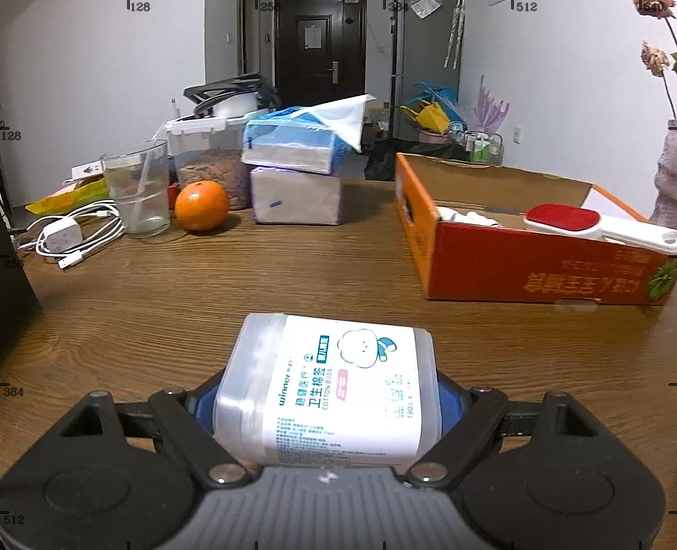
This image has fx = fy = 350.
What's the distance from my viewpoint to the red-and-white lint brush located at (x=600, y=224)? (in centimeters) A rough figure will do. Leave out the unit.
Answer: 28
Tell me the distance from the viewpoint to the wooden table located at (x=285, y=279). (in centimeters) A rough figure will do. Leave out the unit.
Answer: 30
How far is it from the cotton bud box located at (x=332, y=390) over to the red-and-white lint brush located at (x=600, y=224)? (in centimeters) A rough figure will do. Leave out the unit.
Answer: 34
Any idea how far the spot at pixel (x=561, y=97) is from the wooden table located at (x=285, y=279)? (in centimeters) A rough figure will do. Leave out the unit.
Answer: 153
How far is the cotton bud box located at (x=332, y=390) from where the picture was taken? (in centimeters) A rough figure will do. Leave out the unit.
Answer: 11
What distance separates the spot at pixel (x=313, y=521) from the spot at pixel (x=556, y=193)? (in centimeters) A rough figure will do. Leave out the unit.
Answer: 54
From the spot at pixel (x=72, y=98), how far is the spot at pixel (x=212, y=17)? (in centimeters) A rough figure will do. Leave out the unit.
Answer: 142
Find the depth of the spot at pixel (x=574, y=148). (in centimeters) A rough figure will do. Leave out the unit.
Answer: 110
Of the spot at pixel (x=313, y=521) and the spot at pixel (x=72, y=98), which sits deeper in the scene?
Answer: spot at pixel (x=72, y=98)
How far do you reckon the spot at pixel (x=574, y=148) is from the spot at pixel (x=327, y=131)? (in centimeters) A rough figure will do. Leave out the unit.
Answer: 128
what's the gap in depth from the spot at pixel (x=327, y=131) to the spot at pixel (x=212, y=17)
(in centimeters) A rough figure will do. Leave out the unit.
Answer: 166
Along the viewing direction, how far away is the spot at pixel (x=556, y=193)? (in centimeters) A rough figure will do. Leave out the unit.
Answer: 44
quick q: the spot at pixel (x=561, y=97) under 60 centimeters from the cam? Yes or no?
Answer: no
